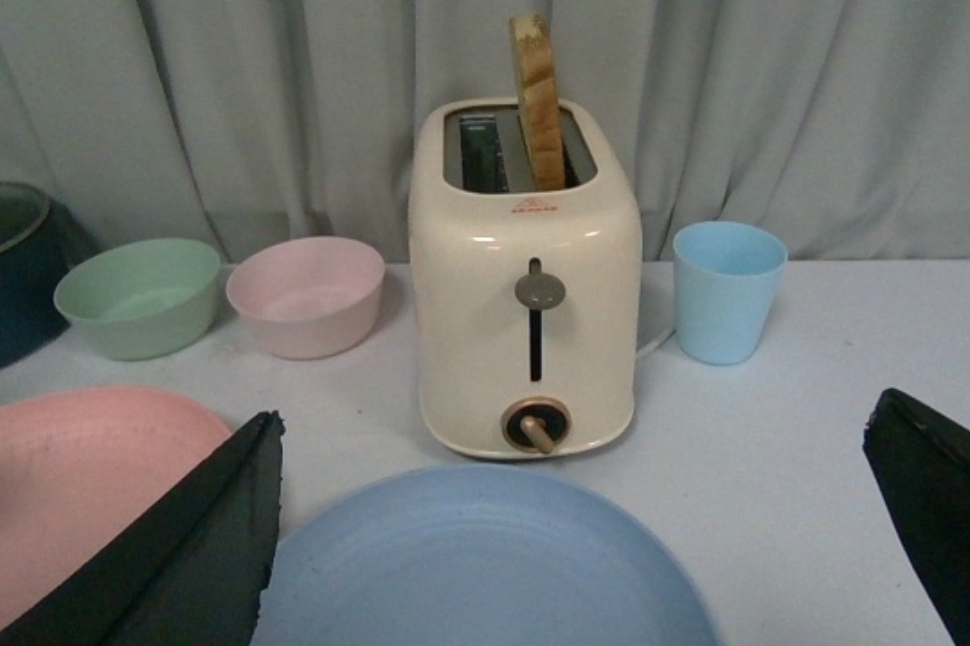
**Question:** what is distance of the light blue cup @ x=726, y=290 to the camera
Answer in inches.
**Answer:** Somewhere near 18.4 inches.

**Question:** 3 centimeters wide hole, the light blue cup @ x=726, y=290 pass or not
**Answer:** No.

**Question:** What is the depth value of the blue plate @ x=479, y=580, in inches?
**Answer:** Depth: 14.1 inches.

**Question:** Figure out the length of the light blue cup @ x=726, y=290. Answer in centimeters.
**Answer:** About 10.1 centimeters.

